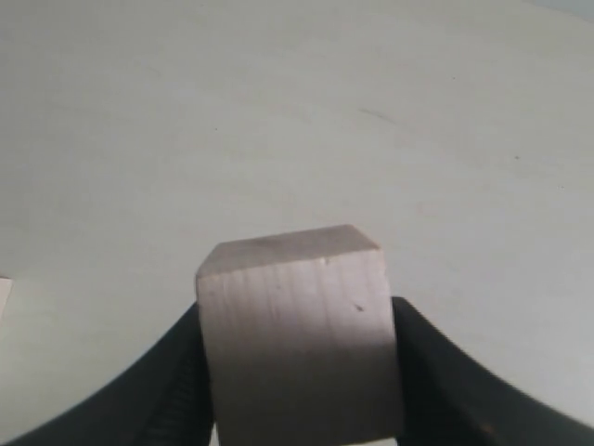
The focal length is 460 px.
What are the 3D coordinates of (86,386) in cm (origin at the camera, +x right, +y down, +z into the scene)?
(-14.6, 12.7, 32.3)

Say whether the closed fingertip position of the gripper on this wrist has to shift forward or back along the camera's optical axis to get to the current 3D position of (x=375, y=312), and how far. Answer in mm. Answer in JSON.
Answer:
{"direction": "back", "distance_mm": 26}

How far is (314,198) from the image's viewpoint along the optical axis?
35.9 cm

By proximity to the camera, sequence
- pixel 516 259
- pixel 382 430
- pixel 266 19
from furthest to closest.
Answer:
pixel 266 19 > pixel 516 259 > pixel 382 430

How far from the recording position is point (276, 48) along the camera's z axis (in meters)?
0.383

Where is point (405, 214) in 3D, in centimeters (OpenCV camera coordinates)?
(8.7, 0.7, 36.1)

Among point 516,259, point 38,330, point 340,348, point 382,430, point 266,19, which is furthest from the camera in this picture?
point 266,19

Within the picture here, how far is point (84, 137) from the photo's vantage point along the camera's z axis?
35.8 cm

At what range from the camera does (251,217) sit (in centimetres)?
35.3

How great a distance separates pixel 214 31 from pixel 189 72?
0.042 meters

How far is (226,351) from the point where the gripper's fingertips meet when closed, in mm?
33

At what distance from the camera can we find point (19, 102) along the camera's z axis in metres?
0.361

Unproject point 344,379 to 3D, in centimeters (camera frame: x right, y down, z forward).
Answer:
(0.9, 3.0, 7.9)

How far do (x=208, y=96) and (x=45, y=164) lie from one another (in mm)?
134

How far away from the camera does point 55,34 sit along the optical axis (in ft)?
1.226

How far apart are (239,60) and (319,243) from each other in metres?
0.304

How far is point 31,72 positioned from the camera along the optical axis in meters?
0.366

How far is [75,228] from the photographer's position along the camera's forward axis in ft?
1.130

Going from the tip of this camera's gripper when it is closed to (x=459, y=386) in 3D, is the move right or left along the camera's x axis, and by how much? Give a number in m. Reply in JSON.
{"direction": "right", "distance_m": 0.025}

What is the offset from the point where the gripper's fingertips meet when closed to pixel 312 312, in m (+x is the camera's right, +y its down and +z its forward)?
(0.002, -0.012, -0.027)

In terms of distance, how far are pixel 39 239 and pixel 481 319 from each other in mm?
335

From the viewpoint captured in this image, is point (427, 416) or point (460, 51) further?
point (460, 51)

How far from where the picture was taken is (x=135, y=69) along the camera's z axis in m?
0.372

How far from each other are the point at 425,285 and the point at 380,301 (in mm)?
272

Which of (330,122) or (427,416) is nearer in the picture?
(427,416)

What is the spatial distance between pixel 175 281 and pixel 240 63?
7.18 inches
